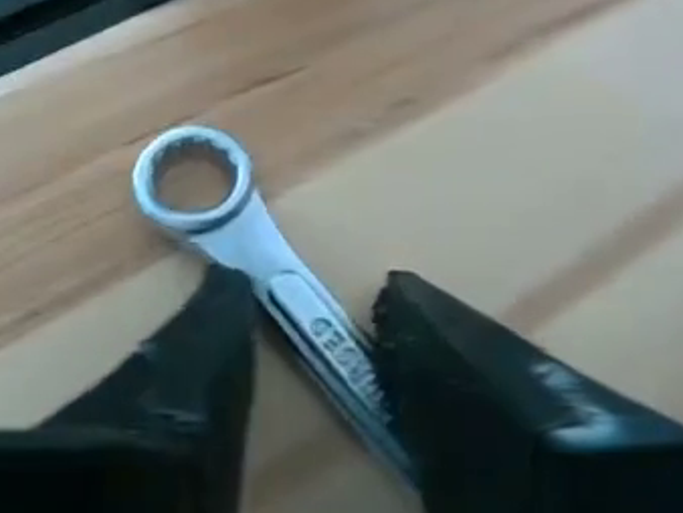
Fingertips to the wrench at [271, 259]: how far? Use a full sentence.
The wrench at [271, 259] lies roughly 13 mm from the fingertips.

